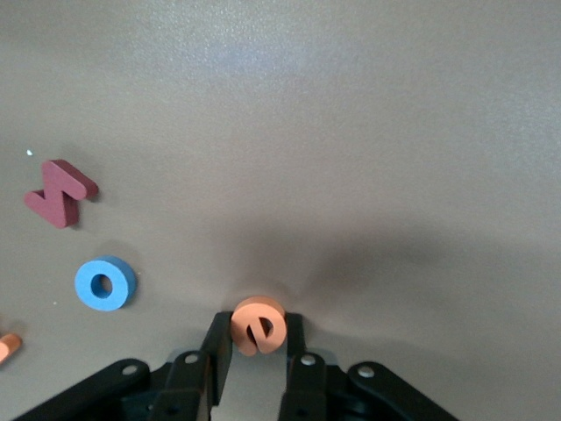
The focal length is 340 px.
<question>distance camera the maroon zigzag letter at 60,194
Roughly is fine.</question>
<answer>146 millimeters.</answer>
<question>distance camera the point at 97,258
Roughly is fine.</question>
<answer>155 millimeters.</answer>
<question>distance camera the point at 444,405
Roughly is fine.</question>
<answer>161 millimeters.</answer>
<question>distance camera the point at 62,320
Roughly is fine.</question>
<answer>166 millimeters.</answer>
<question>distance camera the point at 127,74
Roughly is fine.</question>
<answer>143 millimeters.</answer>
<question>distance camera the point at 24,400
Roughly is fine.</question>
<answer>176 millimeters.</answer>
